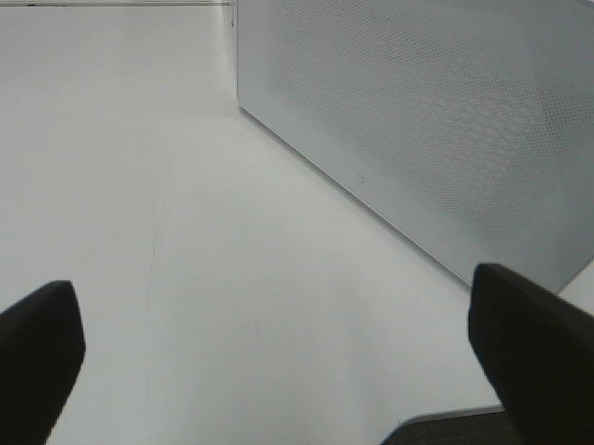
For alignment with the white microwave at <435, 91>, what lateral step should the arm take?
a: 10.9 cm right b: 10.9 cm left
a: 10.9 cm right
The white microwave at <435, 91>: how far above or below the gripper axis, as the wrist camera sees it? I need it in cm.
1.7 cm up
